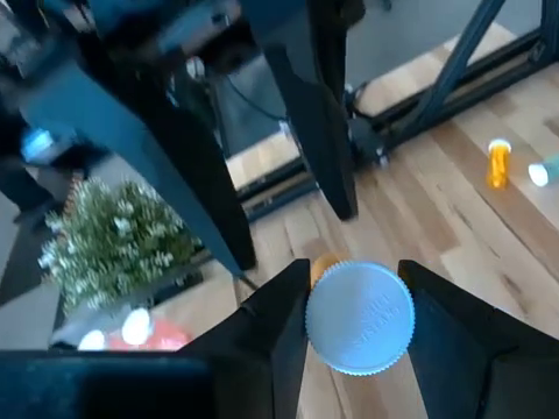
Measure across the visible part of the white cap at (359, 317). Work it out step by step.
Real size ~ 2.7 cm
Endpoints: (352, 375), (367, 262)
Size in the image = sqrt((367 - 352)**2 + (375 - 262)**2) = 114 px
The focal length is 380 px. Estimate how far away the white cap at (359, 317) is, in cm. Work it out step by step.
Distance from the camera = focal length * real size / size in the image = 380 * 2.7 / 114 = 9.0 cm
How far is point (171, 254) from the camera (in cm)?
45.4
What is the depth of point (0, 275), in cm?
238.9
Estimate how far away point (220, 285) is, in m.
0.379
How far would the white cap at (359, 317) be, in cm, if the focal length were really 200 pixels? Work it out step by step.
Distance from the camera = focal length * real size / size in the image = 200 * 2.7 / 114 = 4.7 cm
